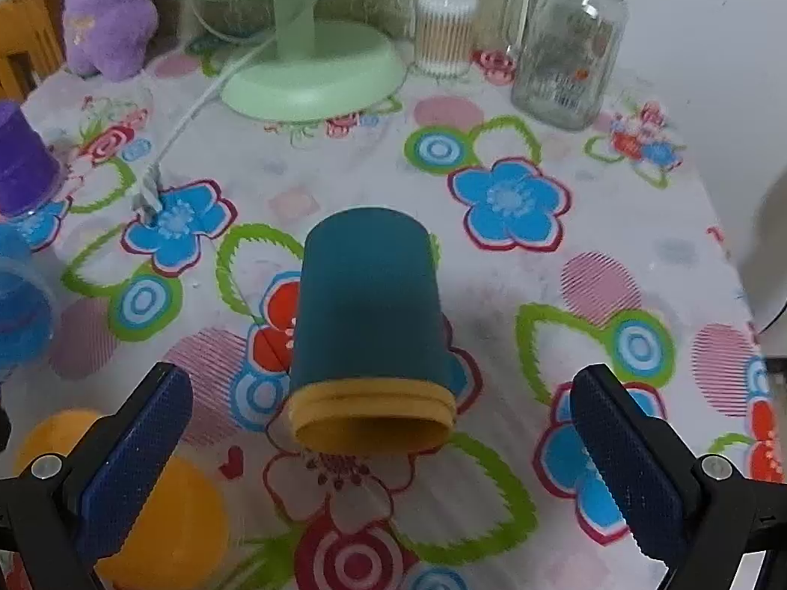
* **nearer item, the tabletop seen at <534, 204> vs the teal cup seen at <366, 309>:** The teal cup.
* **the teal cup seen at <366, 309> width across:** 6.4 cm.
